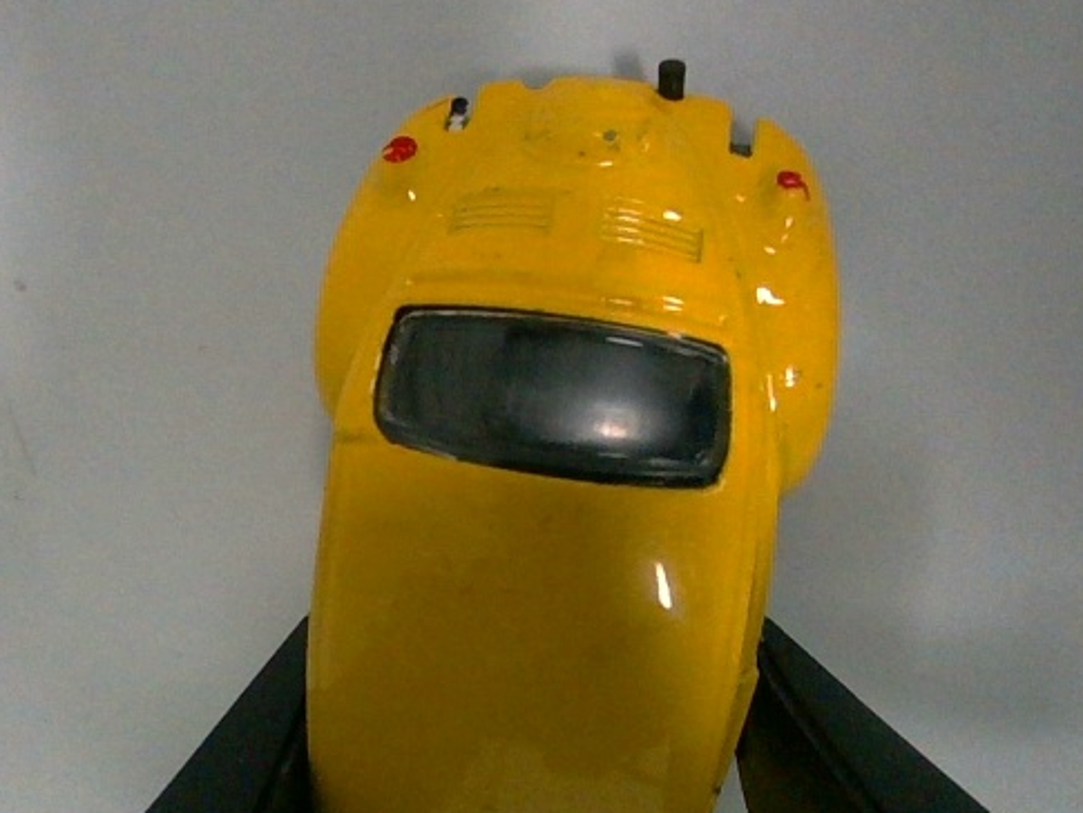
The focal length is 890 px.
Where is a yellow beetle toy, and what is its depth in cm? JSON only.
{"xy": [548, 552], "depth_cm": 6.9}
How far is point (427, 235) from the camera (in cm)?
7.5
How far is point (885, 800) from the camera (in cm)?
6.8
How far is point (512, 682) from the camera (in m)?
0.07
